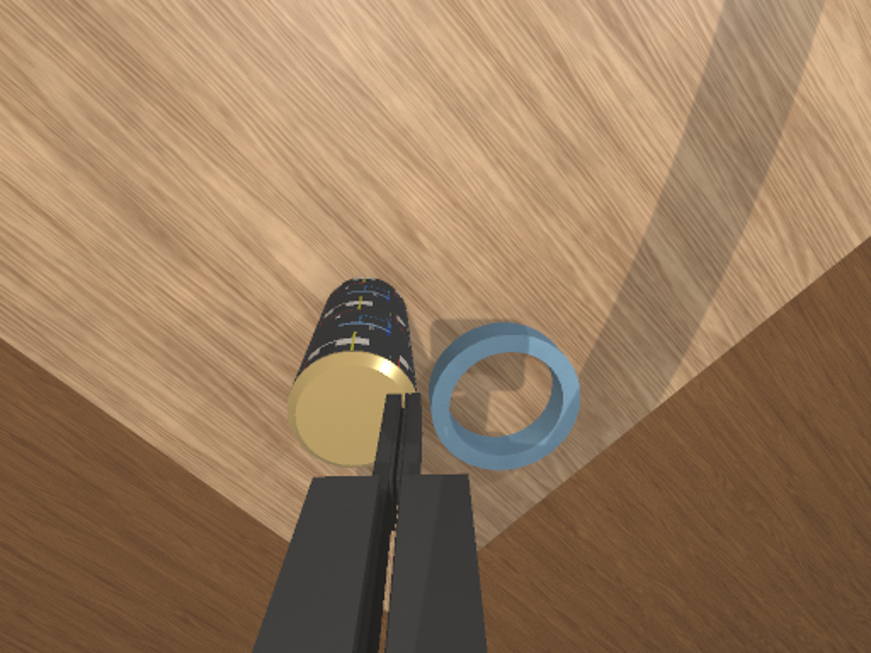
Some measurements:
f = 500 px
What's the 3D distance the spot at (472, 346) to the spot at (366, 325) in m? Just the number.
0.10

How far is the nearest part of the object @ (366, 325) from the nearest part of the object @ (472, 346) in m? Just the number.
0.03

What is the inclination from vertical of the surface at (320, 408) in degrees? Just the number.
90

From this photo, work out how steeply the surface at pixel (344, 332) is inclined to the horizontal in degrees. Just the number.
90

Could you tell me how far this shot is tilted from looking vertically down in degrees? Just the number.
20

